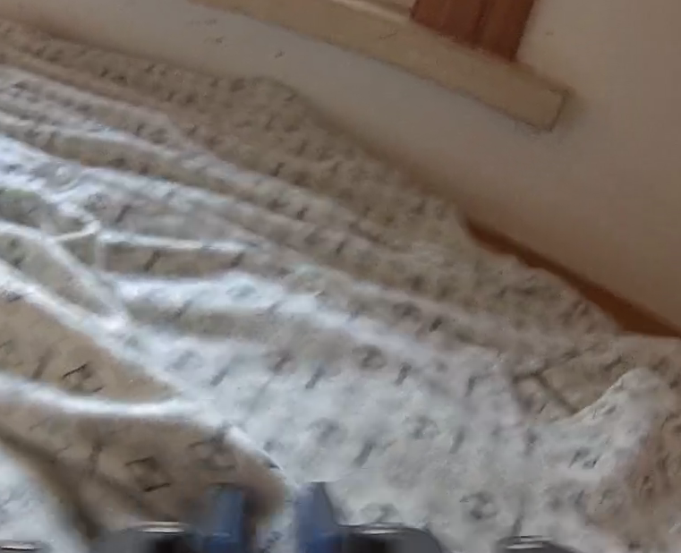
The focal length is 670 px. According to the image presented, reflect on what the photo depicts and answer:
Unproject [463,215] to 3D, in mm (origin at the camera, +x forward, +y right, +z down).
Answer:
(459, 85, -43)

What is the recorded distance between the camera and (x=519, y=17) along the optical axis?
0.394 meters

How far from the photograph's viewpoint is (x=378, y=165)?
1.346 ft

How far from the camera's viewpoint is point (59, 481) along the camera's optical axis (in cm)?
15.2

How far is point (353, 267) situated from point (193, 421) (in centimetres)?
17.7

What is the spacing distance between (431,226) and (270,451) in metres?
0.211

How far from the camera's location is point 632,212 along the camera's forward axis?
0.420m

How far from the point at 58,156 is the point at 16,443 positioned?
22.8 centimetres

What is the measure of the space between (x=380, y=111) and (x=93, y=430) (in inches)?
13.48

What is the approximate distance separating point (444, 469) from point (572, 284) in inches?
9.83

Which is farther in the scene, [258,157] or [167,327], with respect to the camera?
[258,157]

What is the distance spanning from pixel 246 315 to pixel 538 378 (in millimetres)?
135

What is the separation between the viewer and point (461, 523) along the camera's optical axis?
20.5 centimetres

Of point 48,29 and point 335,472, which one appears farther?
point 48,29

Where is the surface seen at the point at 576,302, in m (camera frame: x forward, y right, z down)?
(0.368, 0.135, 0.012)

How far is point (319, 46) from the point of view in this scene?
0.452 meters

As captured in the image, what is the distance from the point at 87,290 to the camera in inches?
8.76

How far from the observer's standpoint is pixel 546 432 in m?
0.257

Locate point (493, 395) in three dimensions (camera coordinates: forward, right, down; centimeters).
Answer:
(26.9, 6.4, 4.8)

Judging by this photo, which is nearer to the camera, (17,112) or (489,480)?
(489,480)

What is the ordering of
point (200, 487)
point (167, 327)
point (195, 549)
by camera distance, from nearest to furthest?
point (195, 549) → point (200, 487) → point (167, 327)

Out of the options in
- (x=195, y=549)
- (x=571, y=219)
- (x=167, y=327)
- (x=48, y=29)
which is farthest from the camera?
(x=48, y=29)

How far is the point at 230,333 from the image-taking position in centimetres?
25.3
